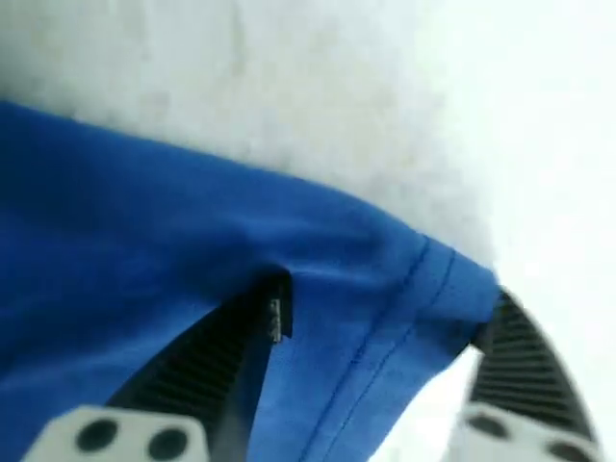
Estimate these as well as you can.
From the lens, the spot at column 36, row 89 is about 4 in away.
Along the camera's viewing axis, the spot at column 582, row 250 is 5 in out.
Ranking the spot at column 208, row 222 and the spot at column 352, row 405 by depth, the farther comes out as the spot at column 352, row 405.
